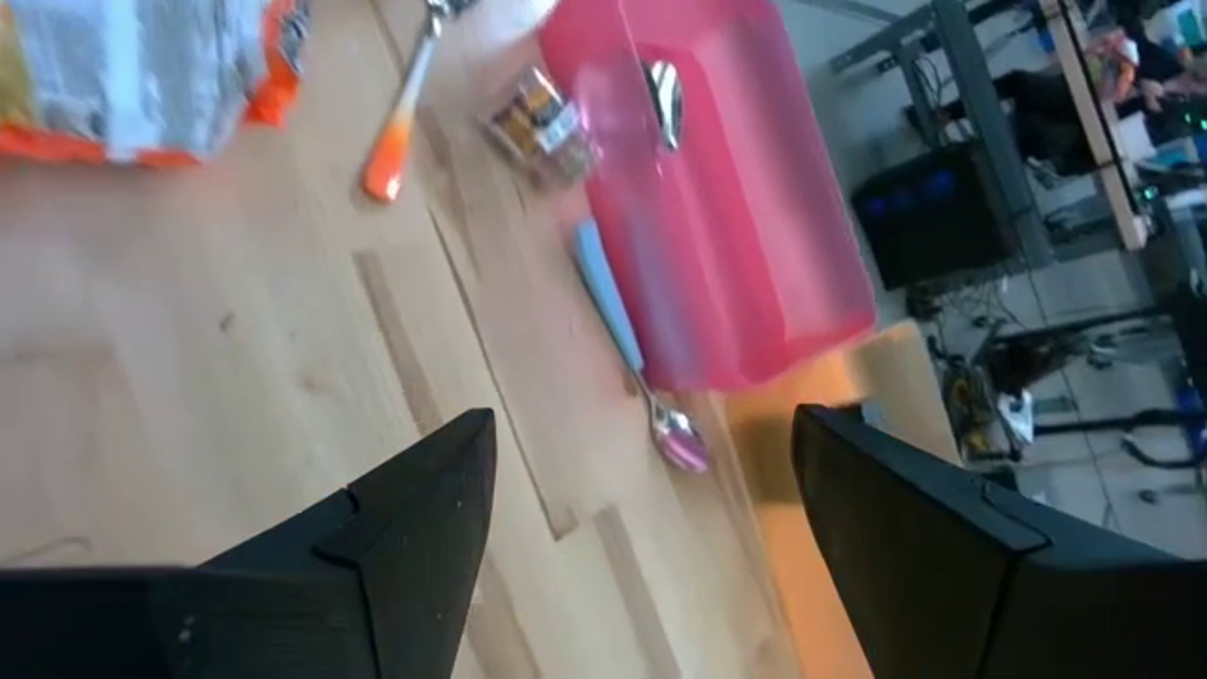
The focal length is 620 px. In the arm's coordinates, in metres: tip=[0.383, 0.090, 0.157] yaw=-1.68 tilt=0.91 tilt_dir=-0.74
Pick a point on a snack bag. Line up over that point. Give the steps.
Snack bag: pixel (136, 76)
Where the gripper would land: (362, 495)
Gap right in the image ≈ -0.098 m
Gap up in the image ≈ 0.120 m
Image right, in the arm's axes = (cos(yaw), sin(yaw)) = (cos(-1.68), sin(-1.68)) = (-0.109, -0.994)
Image up, in the arm's axes = (-sin(yaw), cos(yaw)) = (0.994, -0.109)
Move = gap right · image right + gap up · image up = -0.098 · (-0.109, -0.994) + 0.120 · (0.994, -0.109) = (0.130, 0.084) m
Target = tip + move = (0.383, 0.090) + (0.130, 0.084) = (0.513, 0.174) m
Length of the move = √(0.130² + 0.084²) = 0.155 m
Lined up before the move (within 0.02 m)? 0.155 ≥ 0.02, so no
